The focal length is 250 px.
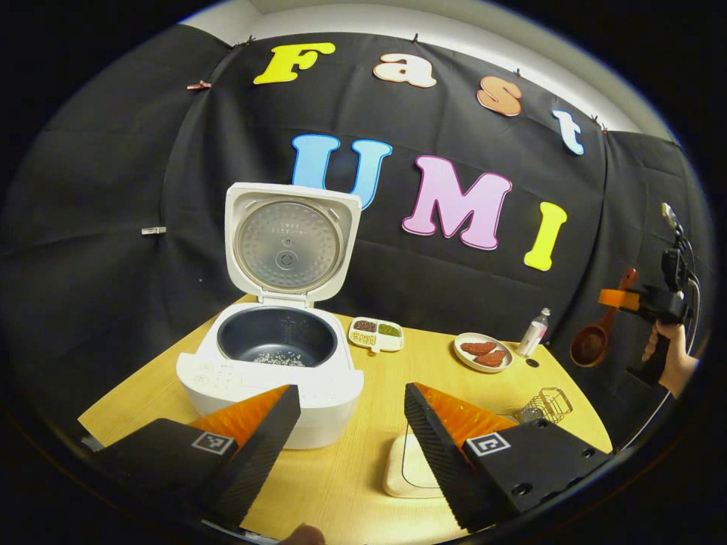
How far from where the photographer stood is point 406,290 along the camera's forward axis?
811mm

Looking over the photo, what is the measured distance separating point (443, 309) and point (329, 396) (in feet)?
2.22

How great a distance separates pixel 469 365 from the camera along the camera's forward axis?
0.58 metres

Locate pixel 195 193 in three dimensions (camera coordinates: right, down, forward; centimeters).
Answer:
(-61.9, -34.1, 69.5)

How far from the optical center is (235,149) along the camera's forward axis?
26.47 inches

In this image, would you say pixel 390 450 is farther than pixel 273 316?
No

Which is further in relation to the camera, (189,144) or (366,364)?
(189,144)

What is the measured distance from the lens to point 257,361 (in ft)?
1.34

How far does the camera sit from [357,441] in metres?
0.31

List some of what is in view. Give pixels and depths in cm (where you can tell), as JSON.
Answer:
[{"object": "open white plastic rice cooker", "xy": [273, 371], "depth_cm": 23.8}, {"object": "round white plate", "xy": [483, 353], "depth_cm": 63.1}, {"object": "wire chopstick holder", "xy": [547, 403]}, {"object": "small white divided dish", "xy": [376, 334], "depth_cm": 67.1}, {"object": "pale yellow wood-grain tabletop", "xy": [363, 469]}, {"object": "small clear bottle", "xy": [535, 331]}]

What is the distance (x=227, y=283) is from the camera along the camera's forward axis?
2.650 feet

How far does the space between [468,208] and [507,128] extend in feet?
1.35

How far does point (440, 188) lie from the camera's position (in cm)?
71.8

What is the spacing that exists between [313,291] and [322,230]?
14.2 centimetres

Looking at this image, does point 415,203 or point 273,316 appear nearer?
point 273,316

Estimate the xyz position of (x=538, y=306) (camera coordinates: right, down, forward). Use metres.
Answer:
(0.716, 0.149, 0.793)

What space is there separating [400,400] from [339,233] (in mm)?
395

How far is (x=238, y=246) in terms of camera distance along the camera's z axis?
40.4cm
